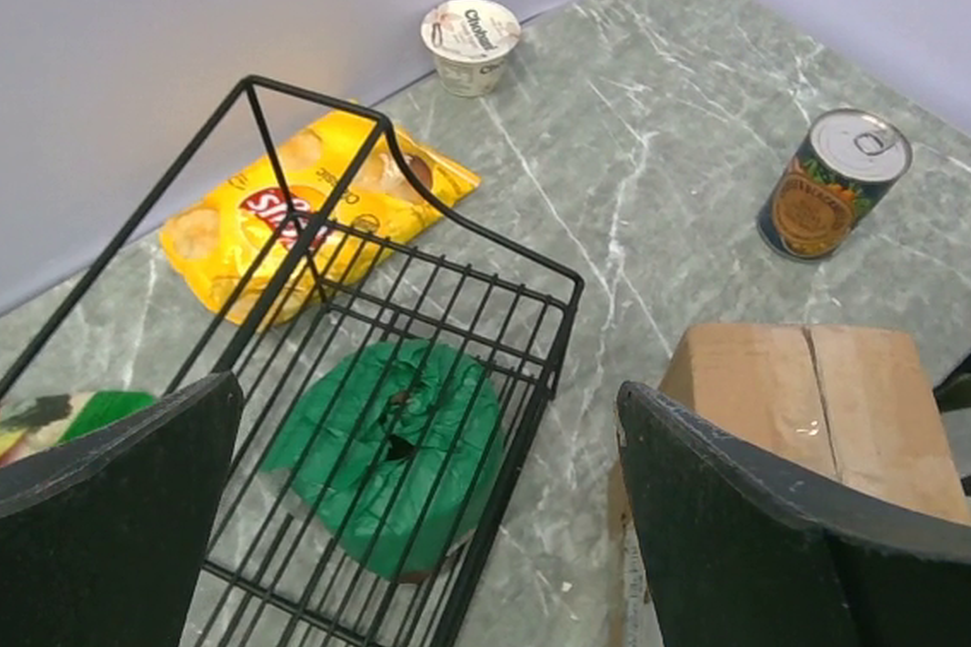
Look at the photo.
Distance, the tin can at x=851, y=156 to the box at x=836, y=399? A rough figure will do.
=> 30 centimetres
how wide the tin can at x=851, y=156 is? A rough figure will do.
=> 7 centimetres
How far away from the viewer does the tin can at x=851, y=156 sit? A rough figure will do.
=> 50 centimetres
